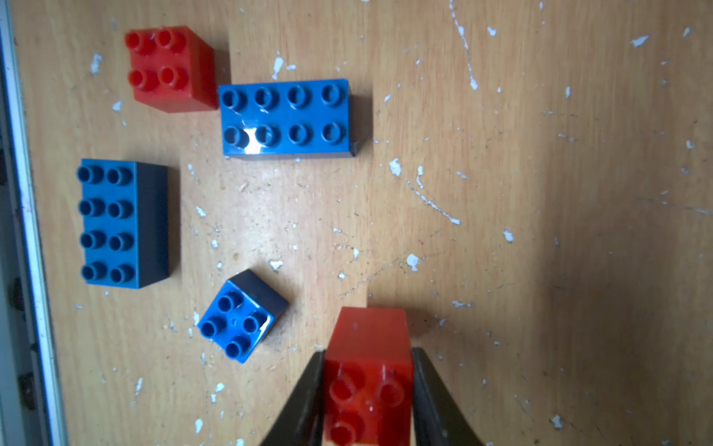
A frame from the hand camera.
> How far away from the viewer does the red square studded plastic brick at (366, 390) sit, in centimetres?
8.4 cm
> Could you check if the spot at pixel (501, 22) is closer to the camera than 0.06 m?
no
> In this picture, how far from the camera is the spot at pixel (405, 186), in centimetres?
13.5 cm
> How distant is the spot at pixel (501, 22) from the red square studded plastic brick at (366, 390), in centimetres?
16.4 cm
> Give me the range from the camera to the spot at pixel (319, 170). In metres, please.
0.138 m
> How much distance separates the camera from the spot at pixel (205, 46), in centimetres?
13.1 cm
